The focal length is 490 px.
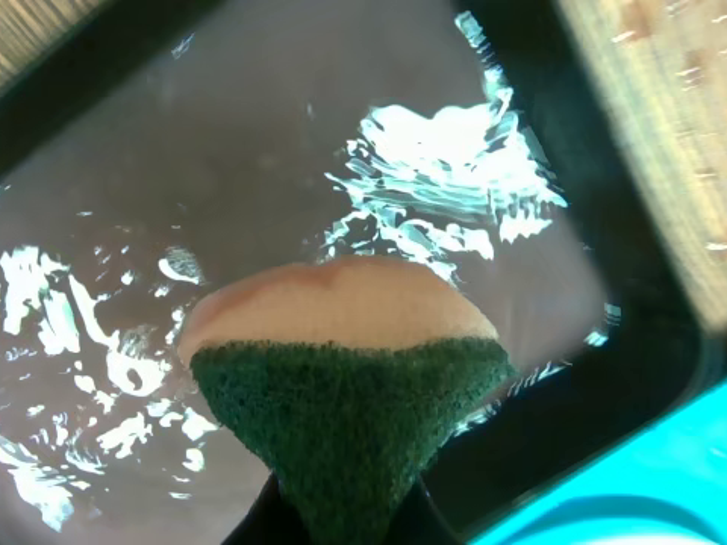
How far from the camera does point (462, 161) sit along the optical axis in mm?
164

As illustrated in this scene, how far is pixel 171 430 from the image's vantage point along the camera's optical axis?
0.18 m

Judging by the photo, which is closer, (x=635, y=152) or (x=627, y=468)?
(x=635, y=152)

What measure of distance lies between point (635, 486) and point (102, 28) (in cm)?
27.5

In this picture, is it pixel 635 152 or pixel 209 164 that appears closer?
pixel 209 164

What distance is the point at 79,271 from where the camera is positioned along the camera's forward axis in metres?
0.16

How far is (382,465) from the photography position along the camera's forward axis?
0.07 metres

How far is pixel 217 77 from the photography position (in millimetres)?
144

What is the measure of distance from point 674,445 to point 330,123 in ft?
0.67

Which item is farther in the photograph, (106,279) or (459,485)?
(459,485)

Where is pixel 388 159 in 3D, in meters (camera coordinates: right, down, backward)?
(0.008, -0.037, -0.160)

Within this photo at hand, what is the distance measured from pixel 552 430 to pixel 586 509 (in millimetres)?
76

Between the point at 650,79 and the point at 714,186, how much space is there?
4.9cm

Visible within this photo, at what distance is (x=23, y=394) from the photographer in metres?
0.17

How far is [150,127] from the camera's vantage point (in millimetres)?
147

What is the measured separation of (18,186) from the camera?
146mm

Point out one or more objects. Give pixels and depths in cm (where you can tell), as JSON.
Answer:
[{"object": "wet dark tray", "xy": [159, 227], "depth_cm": 15.7}, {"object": "sponge", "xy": [349, 395]}]

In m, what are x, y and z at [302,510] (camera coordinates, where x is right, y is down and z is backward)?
(-0.008, 0.030, -0.061)
